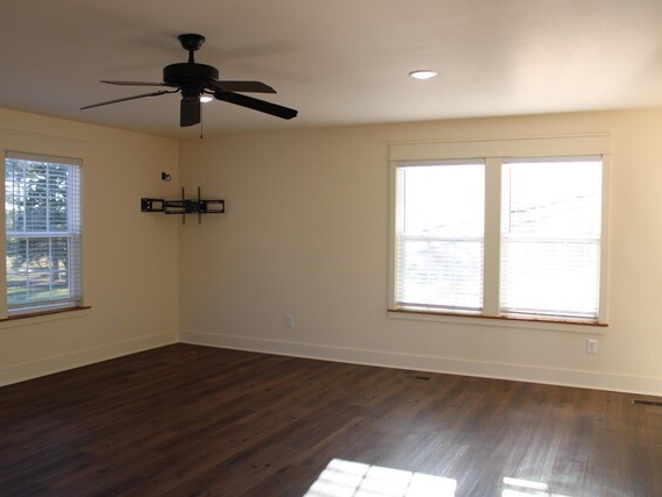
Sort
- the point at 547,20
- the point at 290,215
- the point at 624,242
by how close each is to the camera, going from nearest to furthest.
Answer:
the point at 547,20 → the point at 624,242 → the point at 290,215

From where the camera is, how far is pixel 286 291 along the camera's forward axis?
6.41 m

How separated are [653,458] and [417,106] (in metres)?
3.08

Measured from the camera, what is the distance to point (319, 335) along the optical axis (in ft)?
20.5

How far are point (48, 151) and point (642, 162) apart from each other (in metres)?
5.33

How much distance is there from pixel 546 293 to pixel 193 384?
330cm

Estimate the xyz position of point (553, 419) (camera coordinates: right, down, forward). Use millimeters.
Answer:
(1644, 1266, 4348)

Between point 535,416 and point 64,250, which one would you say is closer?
point 535,416

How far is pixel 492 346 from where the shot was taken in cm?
551

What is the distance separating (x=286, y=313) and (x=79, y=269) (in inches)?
86.3

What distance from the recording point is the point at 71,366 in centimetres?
572

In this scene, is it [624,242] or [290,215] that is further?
[290,215]

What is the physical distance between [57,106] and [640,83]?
15.1ft

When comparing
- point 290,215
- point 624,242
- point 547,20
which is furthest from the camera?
point 290,215

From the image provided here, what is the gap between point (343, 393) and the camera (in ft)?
16.2

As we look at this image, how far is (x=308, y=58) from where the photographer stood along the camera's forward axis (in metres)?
3.52

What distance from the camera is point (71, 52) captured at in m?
3.42

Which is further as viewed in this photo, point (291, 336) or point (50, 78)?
point (291, 336)

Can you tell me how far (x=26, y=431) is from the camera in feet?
13.0

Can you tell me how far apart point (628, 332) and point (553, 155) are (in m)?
1.67

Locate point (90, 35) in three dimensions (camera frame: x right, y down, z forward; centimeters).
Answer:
(-129, -114, 310)

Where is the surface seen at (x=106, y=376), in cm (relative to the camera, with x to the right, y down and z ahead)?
(-210, 120, 541)

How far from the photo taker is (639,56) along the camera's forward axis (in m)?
3.43
